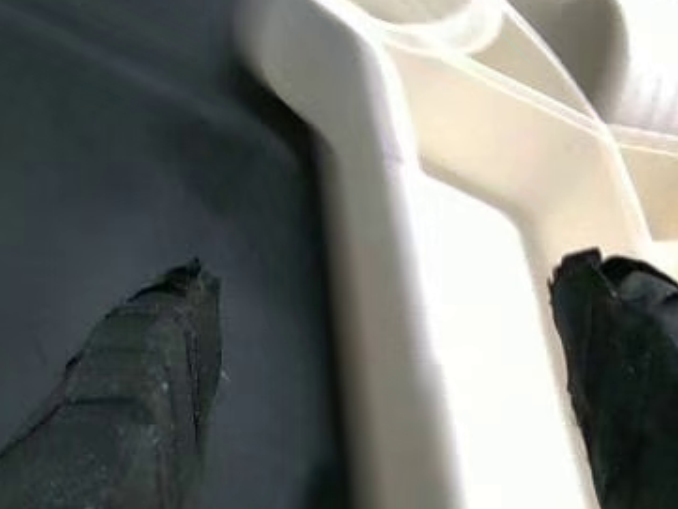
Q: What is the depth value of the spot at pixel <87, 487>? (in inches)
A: Somewhere near 2.5 in.
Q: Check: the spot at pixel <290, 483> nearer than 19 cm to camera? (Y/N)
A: Y
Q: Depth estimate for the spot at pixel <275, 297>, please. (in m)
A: Approximately 0.159 m.
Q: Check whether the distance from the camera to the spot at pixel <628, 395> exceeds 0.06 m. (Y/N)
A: Y
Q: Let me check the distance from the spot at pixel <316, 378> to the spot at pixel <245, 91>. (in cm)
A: It comes to 7.5 cm.
